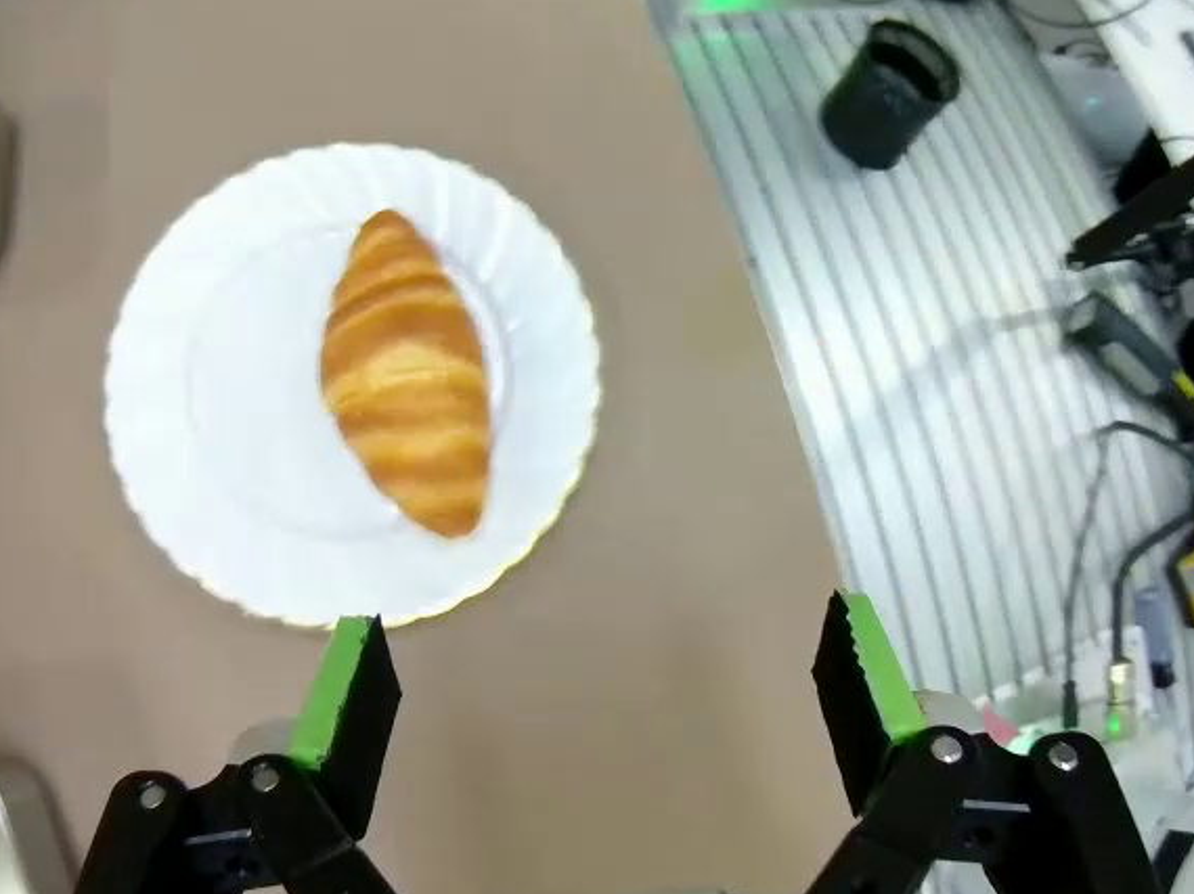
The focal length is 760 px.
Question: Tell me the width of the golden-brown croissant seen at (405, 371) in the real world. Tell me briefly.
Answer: For the golden-brown croissant seen at (405, 371), the width is 0.067 m.

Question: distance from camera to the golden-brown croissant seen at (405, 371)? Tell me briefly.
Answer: The golden-brown croissant seen at (405, 371) sits 0.285 m from the camera.

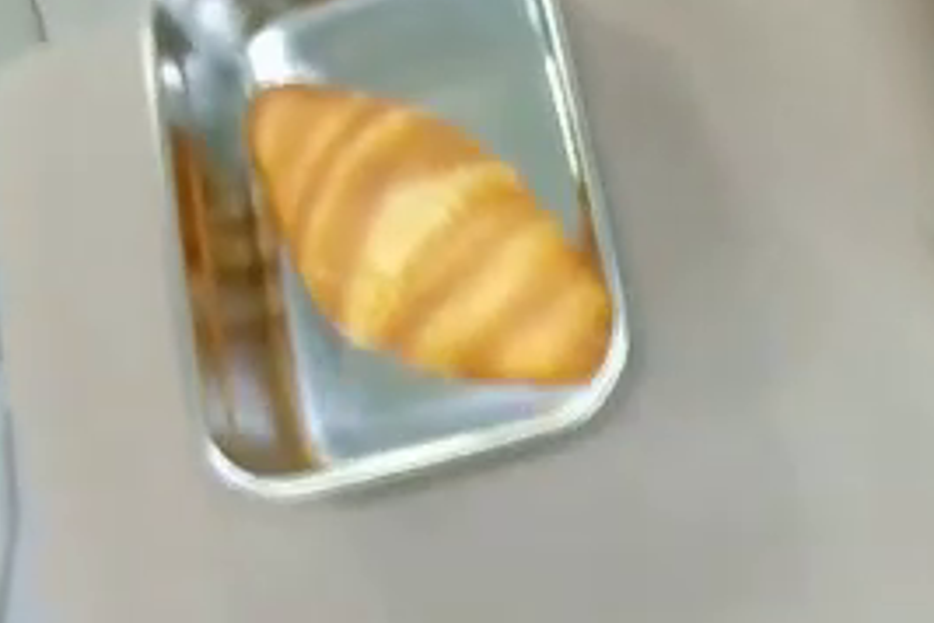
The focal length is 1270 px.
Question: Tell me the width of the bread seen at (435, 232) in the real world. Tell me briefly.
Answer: For the bread seen at (435, 232), the width is 0.067 m.

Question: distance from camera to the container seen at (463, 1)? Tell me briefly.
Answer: The container seen at (463, 1) sits 0.397 m from the camera.

